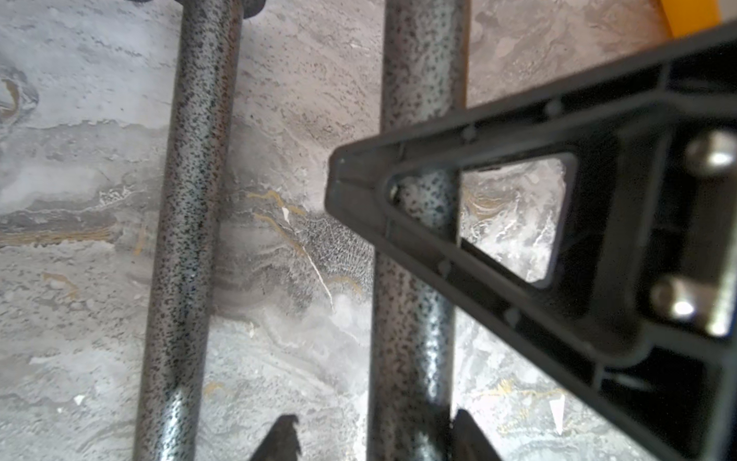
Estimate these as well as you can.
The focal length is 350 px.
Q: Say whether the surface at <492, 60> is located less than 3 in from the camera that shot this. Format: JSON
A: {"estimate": false}
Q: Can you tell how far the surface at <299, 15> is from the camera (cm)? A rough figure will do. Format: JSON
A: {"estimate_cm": 17}
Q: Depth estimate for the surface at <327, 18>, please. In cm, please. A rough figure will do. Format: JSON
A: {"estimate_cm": 18}
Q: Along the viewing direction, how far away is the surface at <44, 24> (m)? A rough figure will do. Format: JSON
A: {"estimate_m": 0.15}
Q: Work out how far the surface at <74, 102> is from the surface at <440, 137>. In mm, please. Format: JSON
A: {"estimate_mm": 162}
